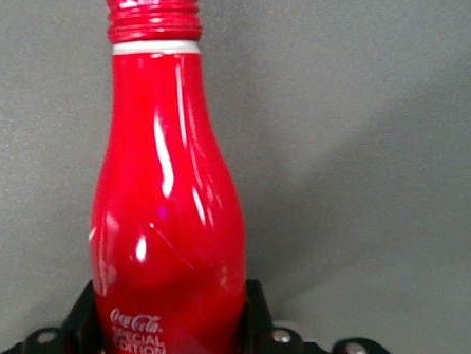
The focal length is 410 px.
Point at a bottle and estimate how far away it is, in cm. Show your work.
Pixel: (167, 222)
Endpoints: (95, 196), (235, 193)
Span in pixels = sqrt((235 - 95)**2 + (196 - 193)**2) = 140 px
True span ~ 4.2 cm
Distance from the camera = focal length * true span / span in pixels = 410 * 4.2 / 140 = 12.3 cm
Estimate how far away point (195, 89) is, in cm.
11.8
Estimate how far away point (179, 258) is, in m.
0.113
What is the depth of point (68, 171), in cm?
15.4
